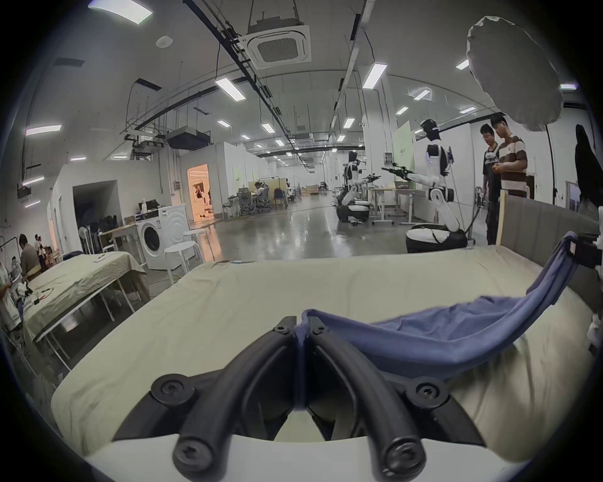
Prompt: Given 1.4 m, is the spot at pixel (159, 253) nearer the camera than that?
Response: No

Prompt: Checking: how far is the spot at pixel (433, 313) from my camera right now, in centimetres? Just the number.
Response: 38.1

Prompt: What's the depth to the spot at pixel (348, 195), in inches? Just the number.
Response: 148.8

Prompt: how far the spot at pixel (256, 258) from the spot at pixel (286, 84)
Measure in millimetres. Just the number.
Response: 6967

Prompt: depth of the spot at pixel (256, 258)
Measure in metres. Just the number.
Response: 2.439

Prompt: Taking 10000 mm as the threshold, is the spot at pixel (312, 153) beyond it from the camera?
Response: No

